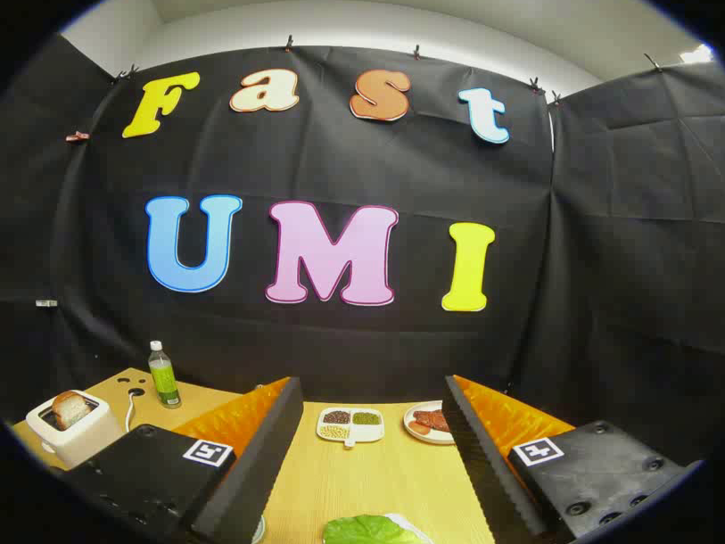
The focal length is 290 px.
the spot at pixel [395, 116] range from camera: 798 mm
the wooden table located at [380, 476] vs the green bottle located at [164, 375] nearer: the wooden table
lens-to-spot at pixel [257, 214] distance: 774 mm
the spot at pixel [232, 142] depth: 752 mm
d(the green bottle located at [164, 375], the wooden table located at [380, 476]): 570 mm
